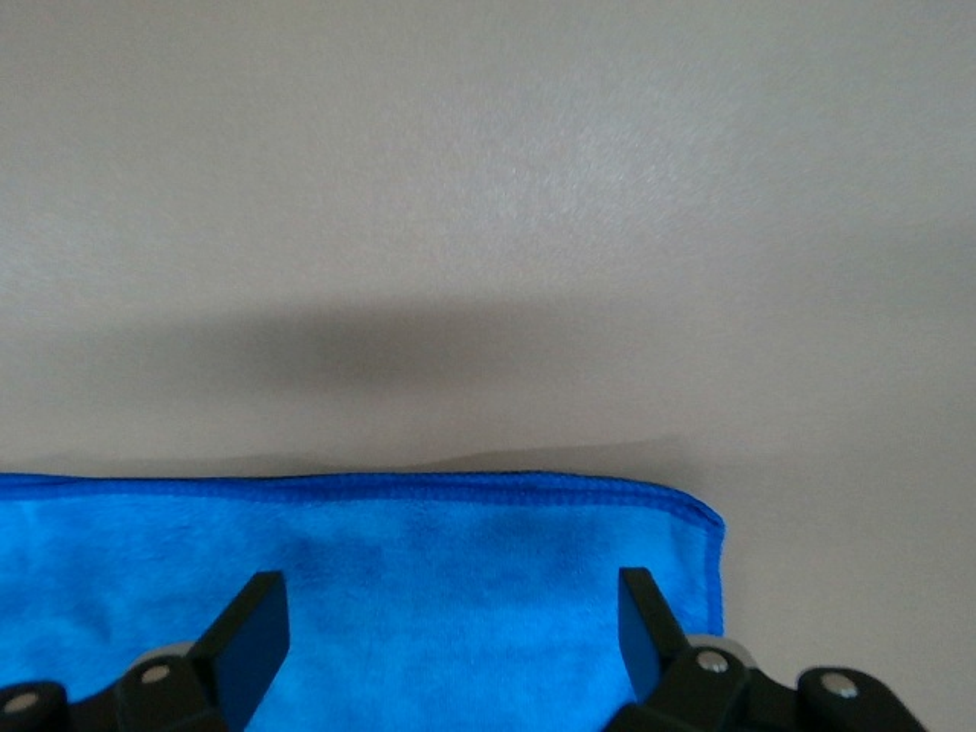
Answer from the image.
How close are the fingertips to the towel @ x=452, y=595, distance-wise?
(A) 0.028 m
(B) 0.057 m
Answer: (B)
